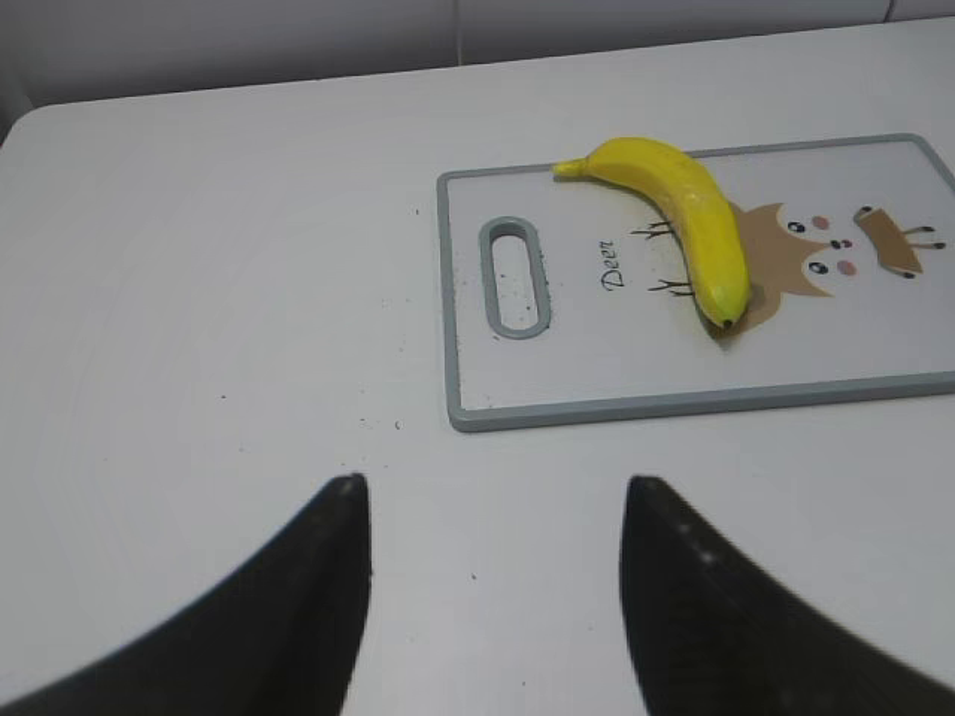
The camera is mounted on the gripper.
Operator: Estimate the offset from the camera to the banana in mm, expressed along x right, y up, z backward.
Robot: 113, 113, -490
